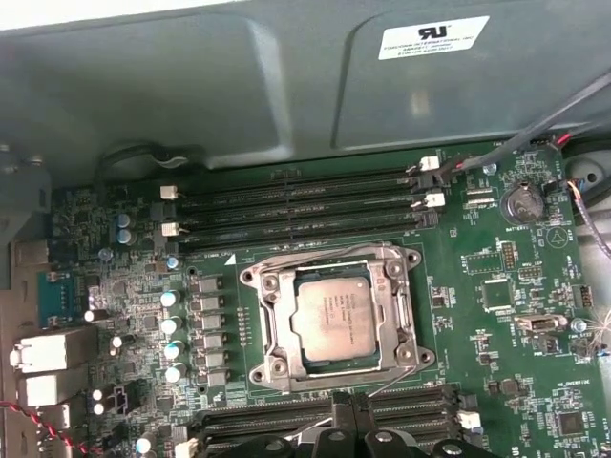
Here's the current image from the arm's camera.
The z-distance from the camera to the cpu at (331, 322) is 8.1 in.
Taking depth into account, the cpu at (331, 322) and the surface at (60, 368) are 5.5 in apart.
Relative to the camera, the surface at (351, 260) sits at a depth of 8.4 in.
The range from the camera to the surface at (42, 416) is 7.7 in.
